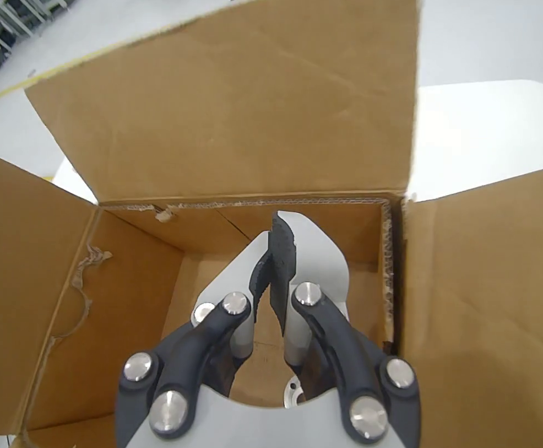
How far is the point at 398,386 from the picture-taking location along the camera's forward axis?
2.49 inches

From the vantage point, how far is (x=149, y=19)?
226.7 cm

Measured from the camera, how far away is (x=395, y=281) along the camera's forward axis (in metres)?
0.16

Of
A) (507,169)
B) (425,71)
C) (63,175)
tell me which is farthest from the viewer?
(425,71)

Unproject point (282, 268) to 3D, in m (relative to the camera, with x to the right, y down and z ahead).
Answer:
(0.004, 0.018, 0.108)

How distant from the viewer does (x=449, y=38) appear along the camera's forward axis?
3.770ft

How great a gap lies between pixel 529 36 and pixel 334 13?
61.38 inches

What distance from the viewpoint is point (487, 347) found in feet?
0.35

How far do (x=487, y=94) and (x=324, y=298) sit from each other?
42.8 cm

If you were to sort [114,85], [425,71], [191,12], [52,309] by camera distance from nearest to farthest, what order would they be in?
[114,85] → [52,309] → [425,71] → [191,12]

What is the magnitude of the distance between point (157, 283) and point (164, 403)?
0.33 meters

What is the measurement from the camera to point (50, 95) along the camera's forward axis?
0.21 meters

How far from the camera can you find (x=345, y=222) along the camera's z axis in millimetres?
217

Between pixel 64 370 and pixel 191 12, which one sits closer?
pixel 64 370

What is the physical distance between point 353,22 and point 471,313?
15.5cm

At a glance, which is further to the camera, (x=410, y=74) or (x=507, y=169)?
(x=507, y=169)

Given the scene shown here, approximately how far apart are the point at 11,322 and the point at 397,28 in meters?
0.35

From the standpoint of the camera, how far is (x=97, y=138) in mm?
228

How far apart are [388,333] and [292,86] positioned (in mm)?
154

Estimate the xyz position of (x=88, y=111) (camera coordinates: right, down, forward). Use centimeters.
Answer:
(-14.8, -9.1, 21.3)

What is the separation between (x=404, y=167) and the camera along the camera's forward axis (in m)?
0.16

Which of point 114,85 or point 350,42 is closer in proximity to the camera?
point 350,42

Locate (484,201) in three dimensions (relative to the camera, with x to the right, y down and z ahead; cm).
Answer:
(11.1, -1.2, 13.1)
